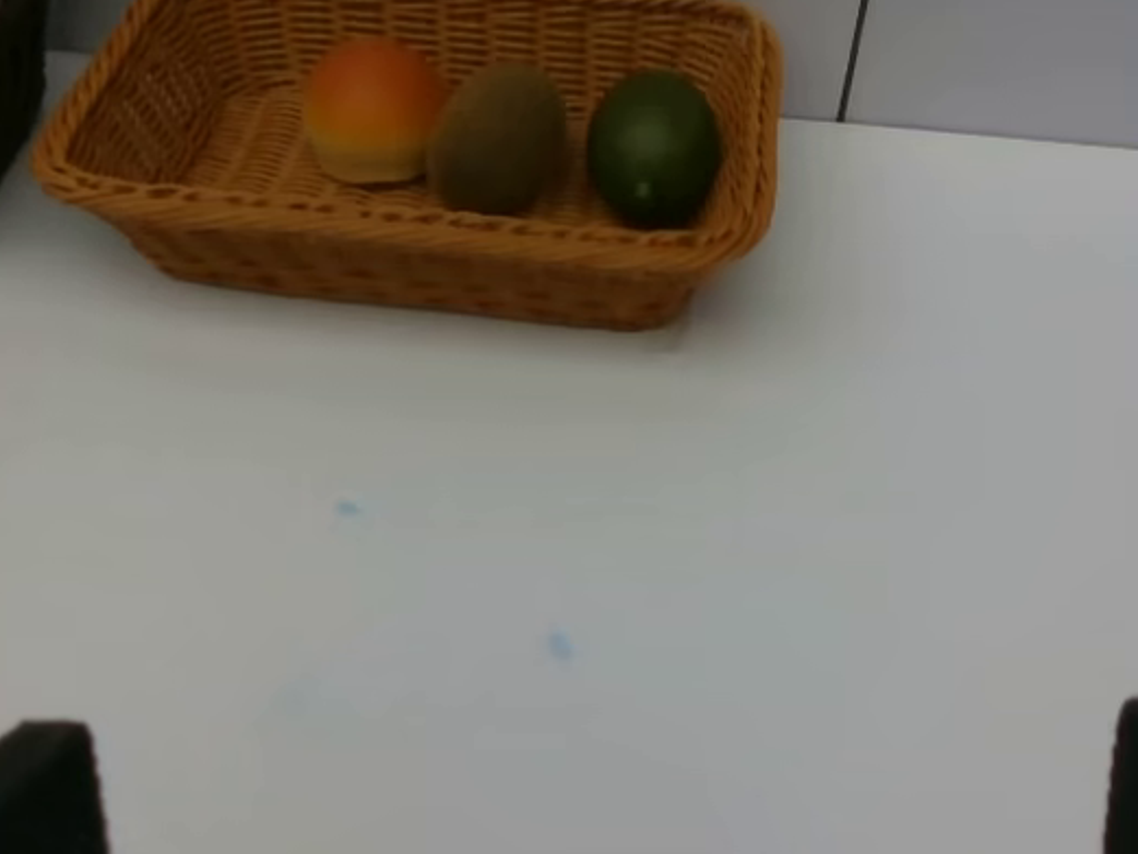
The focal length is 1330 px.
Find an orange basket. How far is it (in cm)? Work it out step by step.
Position in the image: (413, 261)
Edge pixels: (55, 108), (777, 174)
Apparent size = sqrt((777 - 55)^2 + (174 - 108)^2) = 725 px
Real size: about 29.2 cm
Distance = focal length * real size / apparent size = 1330 * 29.2 / 725 = 53.6 cm
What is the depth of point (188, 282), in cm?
57.1
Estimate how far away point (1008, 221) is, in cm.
61.8
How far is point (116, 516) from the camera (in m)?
0.483
